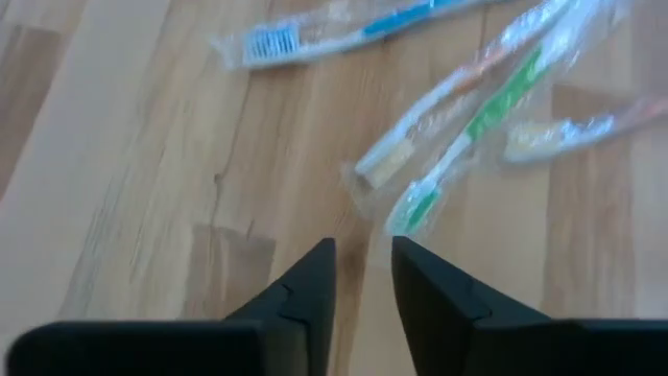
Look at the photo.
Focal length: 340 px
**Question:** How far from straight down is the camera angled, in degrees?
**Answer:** 13

